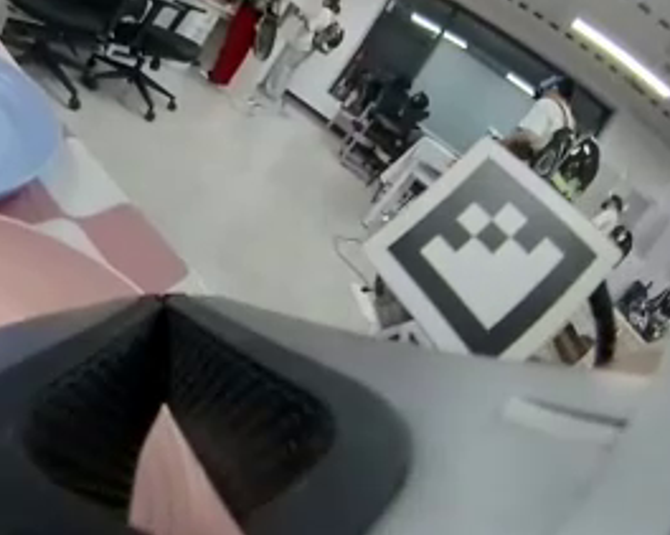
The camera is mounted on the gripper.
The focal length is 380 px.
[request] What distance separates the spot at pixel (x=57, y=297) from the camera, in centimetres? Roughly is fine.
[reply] 18 centimetres
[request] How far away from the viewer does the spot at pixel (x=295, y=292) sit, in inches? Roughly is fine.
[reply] 72 inches
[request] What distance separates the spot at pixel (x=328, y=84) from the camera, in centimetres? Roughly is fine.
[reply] 554 centimetres
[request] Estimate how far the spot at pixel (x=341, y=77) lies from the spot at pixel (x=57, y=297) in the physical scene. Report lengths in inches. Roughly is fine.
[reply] 237 inches
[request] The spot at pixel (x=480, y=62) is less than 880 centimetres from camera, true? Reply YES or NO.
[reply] YES
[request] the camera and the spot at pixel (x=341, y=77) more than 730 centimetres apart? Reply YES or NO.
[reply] NO
